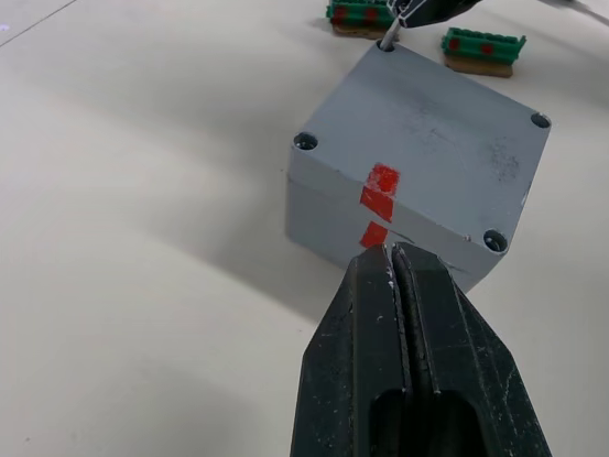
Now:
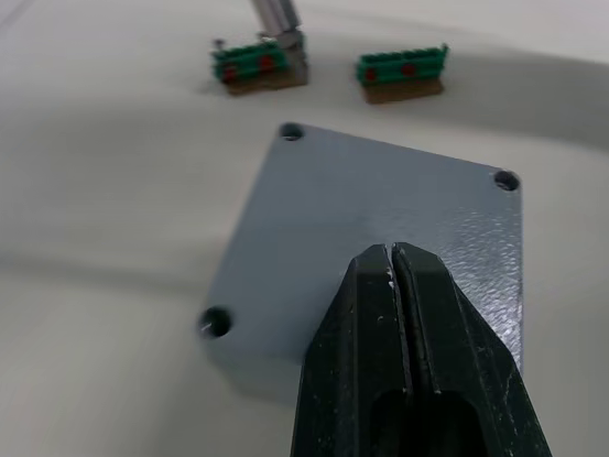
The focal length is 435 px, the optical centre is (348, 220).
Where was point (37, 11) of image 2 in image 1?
out of view
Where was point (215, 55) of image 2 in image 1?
out of view
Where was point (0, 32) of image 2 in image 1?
out of view
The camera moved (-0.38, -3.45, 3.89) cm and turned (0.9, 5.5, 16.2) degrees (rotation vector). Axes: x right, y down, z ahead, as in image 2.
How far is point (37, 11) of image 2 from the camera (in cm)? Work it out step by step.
Match in image 1: out of view, so can't triangulate
Depth by eye ≈ 23.6 cm
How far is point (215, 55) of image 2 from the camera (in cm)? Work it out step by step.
Match in image 1: out of view, so can't triangulate
Depth by eye ≈ 20.4 cm
